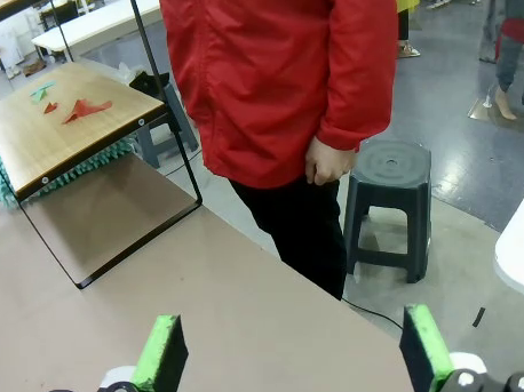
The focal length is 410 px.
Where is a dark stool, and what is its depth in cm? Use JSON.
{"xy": [391, 175], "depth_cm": 127.2}
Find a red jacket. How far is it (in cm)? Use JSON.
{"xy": [279, 6], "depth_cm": 49.1}
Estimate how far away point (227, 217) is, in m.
1.844
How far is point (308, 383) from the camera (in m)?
0.356
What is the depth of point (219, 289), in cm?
45.7
